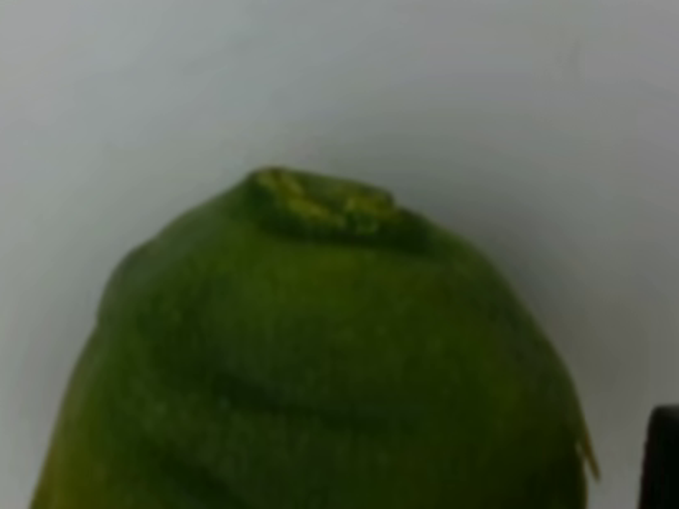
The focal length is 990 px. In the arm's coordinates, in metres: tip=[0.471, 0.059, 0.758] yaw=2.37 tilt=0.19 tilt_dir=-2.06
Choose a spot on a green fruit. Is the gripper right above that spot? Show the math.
Green fruit: at (320, 410)
Spot straight below the gripper: (253, 470)
Gap right in the picture ≈ 0.007 m
Gap up in the picture ≈ 0.016 m
Picture right, in the arm's axes = (cos(yaw), sin(yaw)) = (cos(2.37), sin(2.37)) = (-0.717, 0.697)
Picture up, in the arm's axes = (-sin(yaw), cos(yaw)) = (-0.697, -0.717)
Move = gap right · picture right + gap up · picture up = 0.007 · (-0.717, 0.697) + 0.016 · (-0.697, -0.717) = (-0.016, -0.007) m
Goal = tip + move = (0.471, 0.059) + (-0.016, -0.007) = (0.455, 0.052) m
Distance to move = √((-0.016)² + (-0.007)²) = 0.017 m
Lined up (within 0.02 m)? 0.017 < 0.02, so yes
